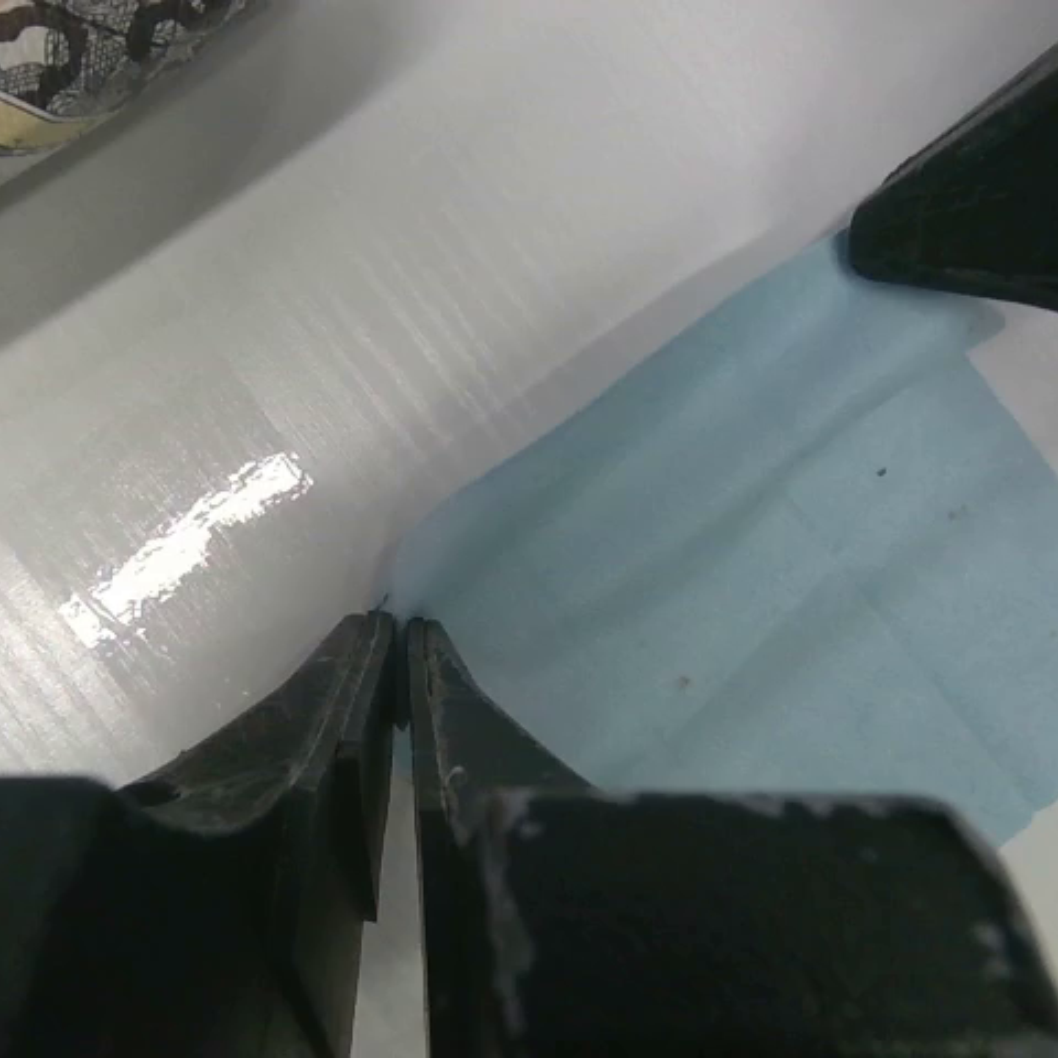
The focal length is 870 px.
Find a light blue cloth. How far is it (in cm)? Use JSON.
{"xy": [794, 563], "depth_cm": 17.1}
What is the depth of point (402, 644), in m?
0.15
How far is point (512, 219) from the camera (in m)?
0.16
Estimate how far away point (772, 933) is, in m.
0.03
